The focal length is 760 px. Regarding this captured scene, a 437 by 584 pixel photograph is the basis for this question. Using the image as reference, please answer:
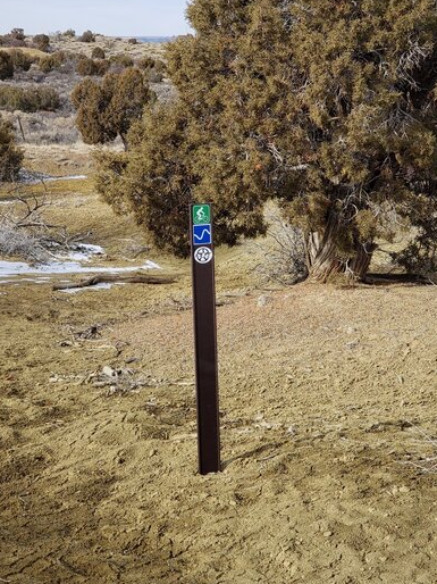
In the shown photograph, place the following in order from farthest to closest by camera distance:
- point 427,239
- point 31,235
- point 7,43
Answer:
point 7,43, point 31,235, point 427,239

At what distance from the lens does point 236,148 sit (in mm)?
9517

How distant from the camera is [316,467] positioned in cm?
456

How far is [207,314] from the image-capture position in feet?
14.3

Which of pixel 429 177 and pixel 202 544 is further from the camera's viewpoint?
pixel 429 177

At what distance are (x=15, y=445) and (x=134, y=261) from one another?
13.0m

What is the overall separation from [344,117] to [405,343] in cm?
316

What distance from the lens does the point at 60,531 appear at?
13.7 feet

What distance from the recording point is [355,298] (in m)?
9.33

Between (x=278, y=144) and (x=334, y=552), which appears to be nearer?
(x=334, y=552)

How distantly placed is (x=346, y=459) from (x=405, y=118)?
556 centimetres

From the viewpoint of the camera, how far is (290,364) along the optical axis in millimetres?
7214

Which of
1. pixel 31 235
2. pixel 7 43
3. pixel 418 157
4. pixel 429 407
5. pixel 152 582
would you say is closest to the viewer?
pixel 152 582

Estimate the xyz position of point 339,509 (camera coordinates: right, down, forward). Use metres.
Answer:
(0.63, 1.14, 3.96)

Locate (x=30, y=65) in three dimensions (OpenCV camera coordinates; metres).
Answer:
(-13.29, -15.97, 53.39)

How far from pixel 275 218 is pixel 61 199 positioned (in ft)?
46.7

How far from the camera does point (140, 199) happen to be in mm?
10613

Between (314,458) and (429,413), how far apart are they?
4.44 feet

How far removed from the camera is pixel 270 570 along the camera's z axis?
137 inches

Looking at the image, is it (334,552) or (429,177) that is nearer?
(334,552)

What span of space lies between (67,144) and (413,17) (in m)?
30.5

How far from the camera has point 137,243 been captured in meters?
20.4

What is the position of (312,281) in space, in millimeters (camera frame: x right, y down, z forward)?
(1340, -153, 10786)
